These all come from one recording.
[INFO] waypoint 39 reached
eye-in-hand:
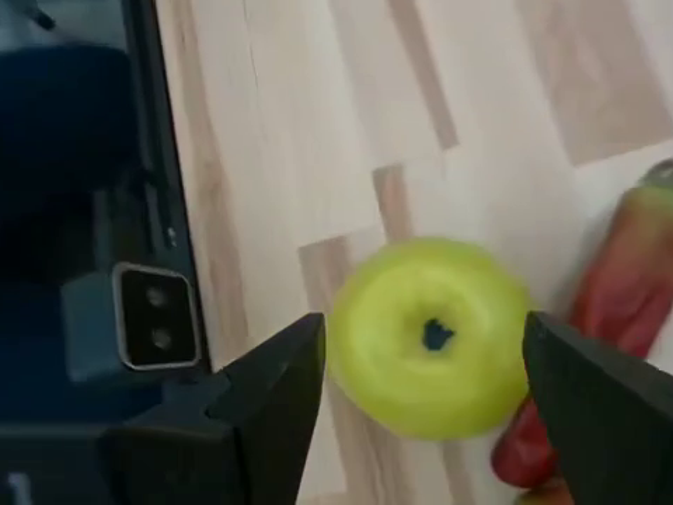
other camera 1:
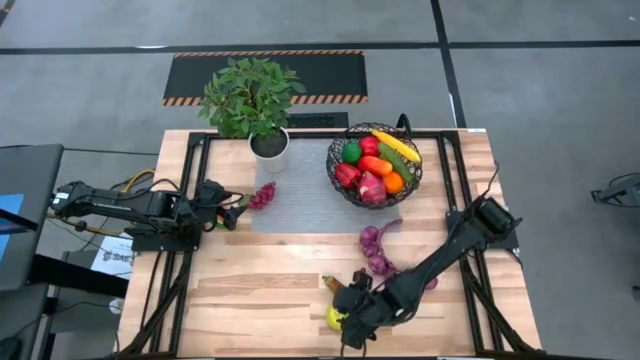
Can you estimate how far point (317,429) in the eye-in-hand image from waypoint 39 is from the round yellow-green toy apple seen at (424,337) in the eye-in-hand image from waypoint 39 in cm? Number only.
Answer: 7.9
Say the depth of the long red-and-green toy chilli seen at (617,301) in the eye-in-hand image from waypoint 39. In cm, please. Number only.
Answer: 14.8
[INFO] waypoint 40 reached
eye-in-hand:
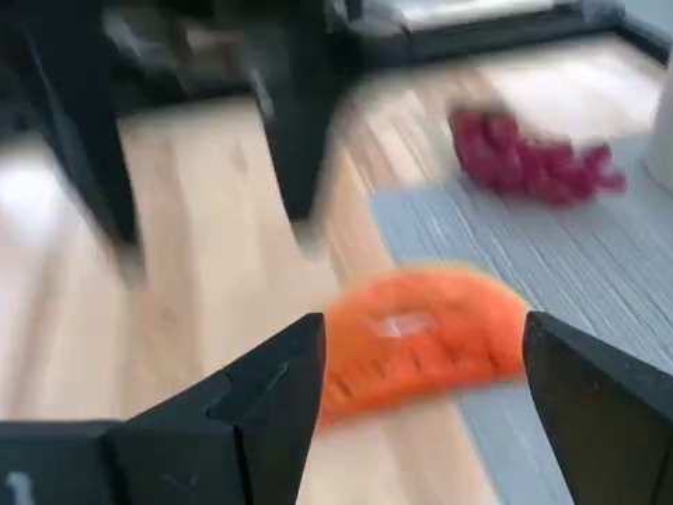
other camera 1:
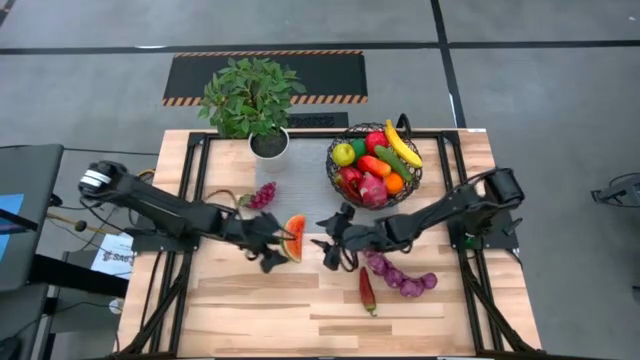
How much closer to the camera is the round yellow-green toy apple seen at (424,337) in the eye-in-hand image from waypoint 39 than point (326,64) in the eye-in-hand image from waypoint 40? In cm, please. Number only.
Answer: 3.2
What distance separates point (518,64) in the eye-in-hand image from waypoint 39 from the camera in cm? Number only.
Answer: 20.3
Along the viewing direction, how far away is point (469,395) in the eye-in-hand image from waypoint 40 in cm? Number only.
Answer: 23.8
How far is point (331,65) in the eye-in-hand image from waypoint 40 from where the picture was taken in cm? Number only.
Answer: 18.9
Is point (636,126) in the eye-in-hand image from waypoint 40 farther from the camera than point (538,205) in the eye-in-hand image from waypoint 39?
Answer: Yes.
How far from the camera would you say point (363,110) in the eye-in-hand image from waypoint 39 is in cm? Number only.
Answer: 22.4
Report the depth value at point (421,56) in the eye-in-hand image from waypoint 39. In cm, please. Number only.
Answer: 21.9
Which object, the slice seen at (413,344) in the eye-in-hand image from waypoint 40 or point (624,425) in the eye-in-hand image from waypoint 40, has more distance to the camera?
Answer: slice seen at (413,344) in the eye-in-hand image from waypoint 40
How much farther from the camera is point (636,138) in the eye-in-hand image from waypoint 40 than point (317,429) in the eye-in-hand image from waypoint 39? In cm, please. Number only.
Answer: 17.4
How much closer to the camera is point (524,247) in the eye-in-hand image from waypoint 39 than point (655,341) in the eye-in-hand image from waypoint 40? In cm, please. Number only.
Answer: 5.3
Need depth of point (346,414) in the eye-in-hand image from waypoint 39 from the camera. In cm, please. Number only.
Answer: 20.1
